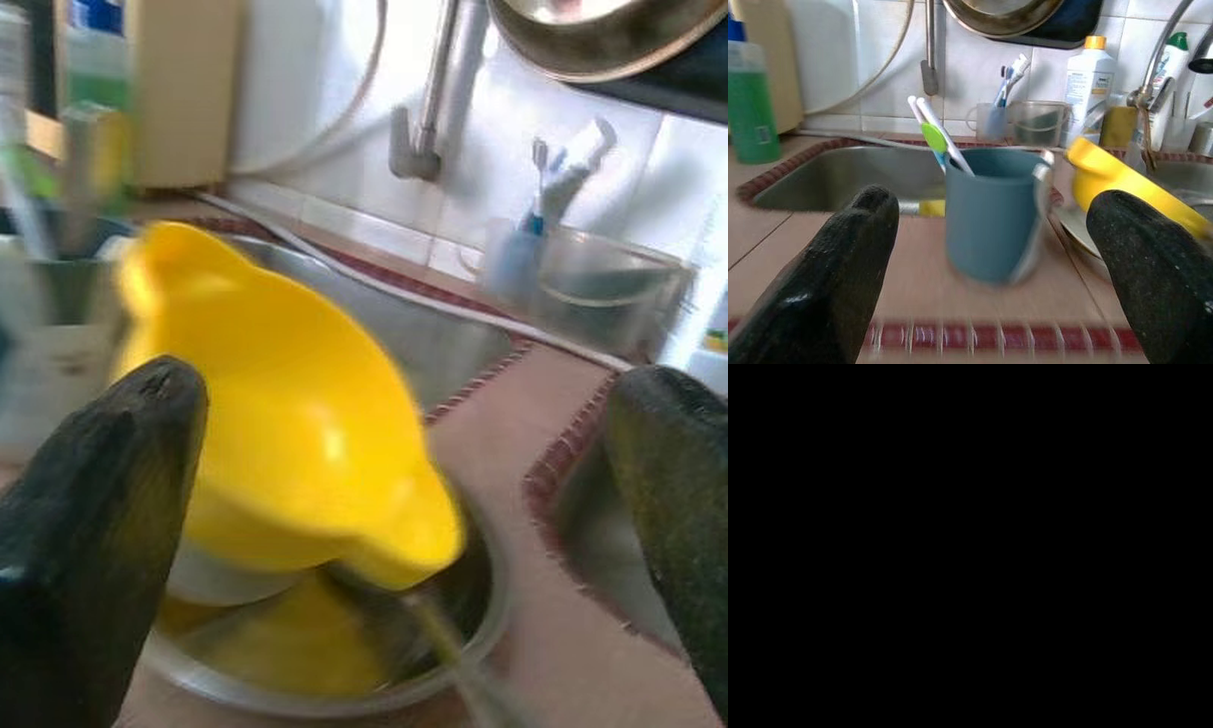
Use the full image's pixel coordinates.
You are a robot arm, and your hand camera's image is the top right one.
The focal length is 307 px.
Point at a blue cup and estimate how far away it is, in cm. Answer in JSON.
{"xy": [993, 211], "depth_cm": 20.8}
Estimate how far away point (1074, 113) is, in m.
0.63
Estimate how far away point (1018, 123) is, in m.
0.61
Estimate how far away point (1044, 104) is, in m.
0.60
